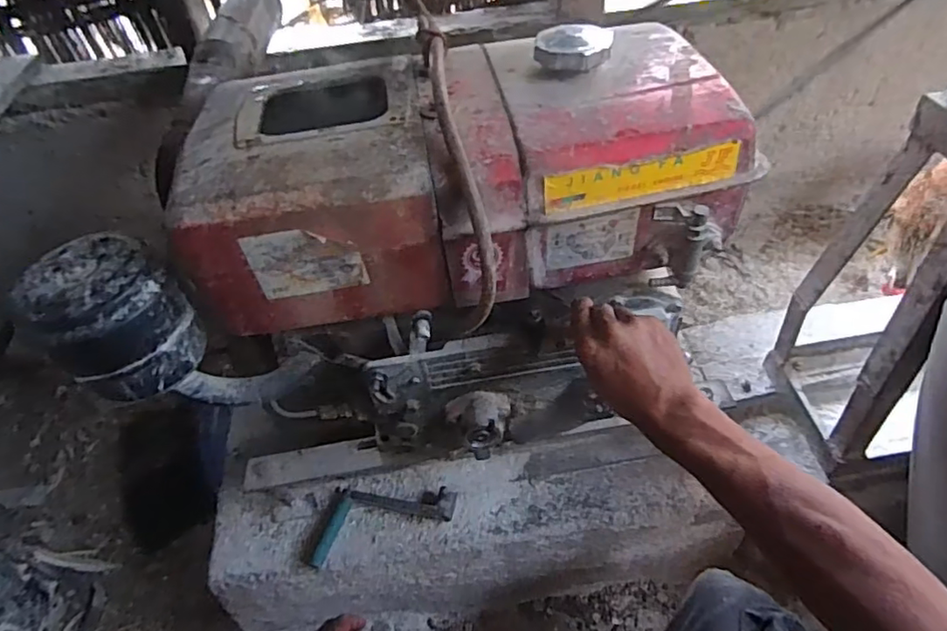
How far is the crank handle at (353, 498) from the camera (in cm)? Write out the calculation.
Opposite edges: (308, 552), (457, 497)
Real size: about 21.8 cm
Size in the image = sqrt((457 - 308)^2 + (552 - 497)^2) = 159 px
Focal length: about 580 px
Distance = focal length * real size / size in the image = 580 * 21.8 / 159 = 79.5 cm
